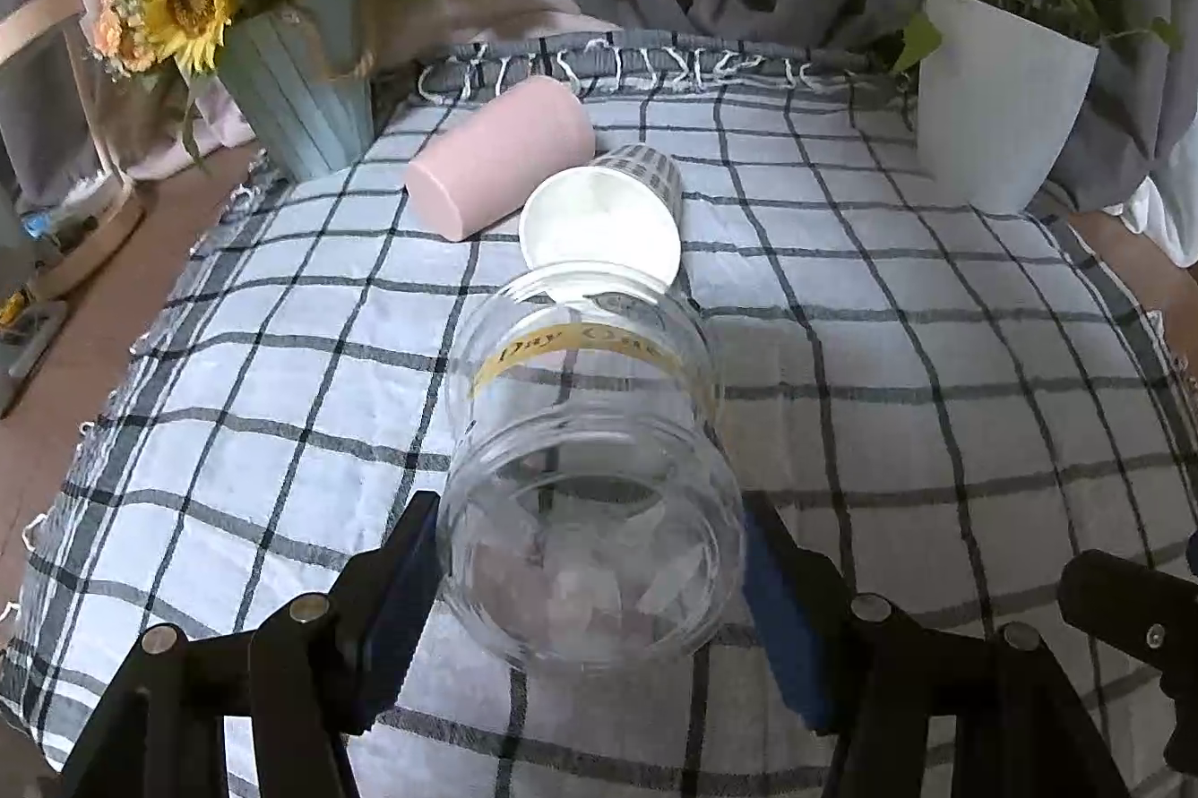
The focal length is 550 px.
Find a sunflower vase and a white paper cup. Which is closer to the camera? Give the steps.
Sunflower vase: pixel (293, 71), depth ≈ 33.4 cm
White paper cup: pixel (612, 208), depth ≈ 23.2 cm
Depths: 23.2 < 33.4
Answer: white paper cup
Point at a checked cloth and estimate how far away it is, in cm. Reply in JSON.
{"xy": [955, 406], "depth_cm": 21.7}
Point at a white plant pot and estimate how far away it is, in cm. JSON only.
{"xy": [1005, 82], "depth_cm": 25.0}
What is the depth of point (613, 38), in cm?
45.7
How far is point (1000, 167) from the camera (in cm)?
29.9
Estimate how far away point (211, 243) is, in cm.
37.1
